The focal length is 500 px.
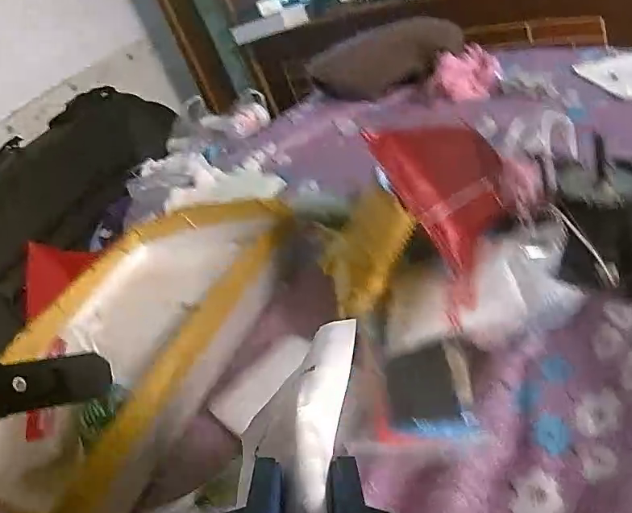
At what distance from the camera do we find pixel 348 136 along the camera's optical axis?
0.599 metres

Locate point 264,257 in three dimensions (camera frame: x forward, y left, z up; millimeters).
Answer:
(343, 36, 0)

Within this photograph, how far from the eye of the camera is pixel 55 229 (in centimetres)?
123.5

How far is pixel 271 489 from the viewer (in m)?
0.096

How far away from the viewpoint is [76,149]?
4.383ft

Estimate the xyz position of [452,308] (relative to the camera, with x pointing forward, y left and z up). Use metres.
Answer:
(0.214, -0.061, -0.022)

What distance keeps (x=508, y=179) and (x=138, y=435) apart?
0.256m

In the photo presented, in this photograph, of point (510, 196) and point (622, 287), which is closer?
point (622, 287)

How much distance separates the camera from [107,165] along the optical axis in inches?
54.87

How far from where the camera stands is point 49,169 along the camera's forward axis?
1.267 meters

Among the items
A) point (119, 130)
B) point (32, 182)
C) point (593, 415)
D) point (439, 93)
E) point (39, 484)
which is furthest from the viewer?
point (119, 130)

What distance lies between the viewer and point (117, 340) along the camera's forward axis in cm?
37.2

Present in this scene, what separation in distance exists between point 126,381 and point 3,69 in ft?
4.879

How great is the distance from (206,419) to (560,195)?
245 millimetres

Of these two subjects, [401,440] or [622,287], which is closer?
[401,440]

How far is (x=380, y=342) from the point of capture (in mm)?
238

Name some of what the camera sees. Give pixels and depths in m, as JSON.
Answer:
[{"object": "glossy white plastic mailer bag", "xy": [310, 427], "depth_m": 0.114}]

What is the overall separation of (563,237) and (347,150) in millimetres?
337
